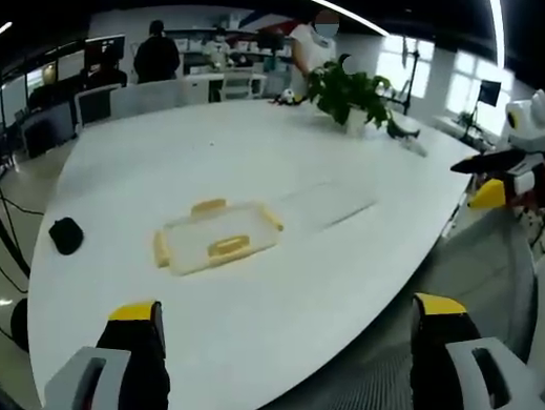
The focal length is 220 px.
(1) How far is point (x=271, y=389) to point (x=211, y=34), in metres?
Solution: 5.202
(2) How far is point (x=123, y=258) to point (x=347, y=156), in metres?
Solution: 0.640
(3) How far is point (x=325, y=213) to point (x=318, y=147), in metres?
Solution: 0.337
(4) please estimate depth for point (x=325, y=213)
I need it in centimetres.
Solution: 41.4
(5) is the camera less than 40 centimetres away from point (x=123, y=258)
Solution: Yes.
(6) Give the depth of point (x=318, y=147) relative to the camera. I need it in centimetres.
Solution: 68.2
